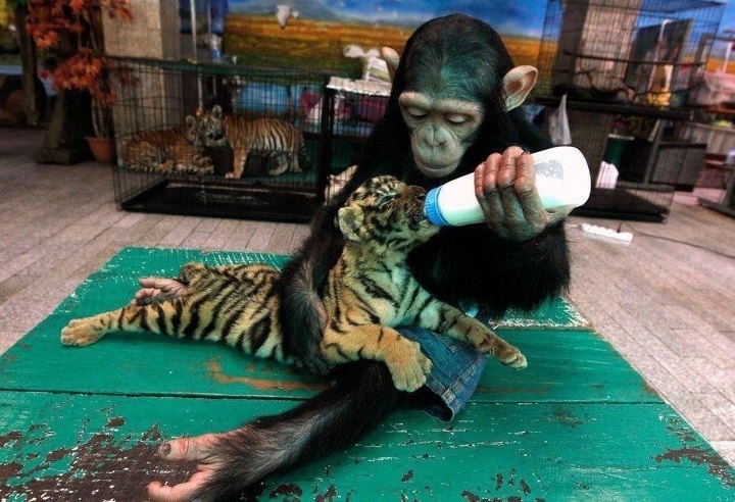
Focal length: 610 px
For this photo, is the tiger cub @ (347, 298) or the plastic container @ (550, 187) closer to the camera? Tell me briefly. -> The plastic container, it seems.
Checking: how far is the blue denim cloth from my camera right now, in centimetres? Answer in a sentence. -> The camera is 86.7 centimeters from the blue denim cloth.
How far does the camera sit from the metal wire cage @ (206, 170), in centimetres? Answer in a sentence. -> I'd estimate 240.3 centimeters.
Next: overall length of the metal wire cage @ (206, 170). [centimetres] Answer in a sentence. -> That's around 84.4 centimeters.
